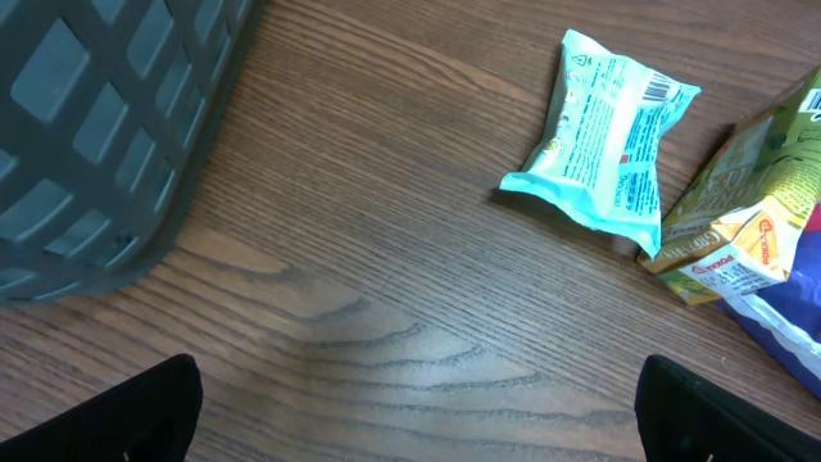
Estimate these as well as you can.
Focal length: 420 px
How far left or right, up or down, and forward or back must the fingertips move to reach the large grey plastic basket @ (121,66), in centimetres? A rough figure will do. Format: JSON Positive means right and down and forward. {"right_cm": -9, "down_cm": -6, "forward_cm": 6}
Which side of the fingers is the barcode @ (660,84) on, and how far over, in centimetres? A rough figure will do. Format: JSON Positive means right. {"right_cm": 14}
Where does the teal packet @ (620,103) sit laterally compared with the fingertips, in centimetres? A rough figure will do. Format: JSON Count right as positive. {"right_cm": 12}
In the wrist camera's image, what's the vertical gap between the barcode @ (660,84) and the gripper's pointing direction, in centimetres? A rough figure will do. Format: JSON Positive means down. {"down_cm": -4}
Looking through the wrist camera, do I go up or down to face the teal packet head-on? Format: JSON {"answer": "up"}
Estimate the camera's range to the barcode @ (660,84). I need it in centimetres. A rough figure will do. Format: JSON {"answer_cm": 24}
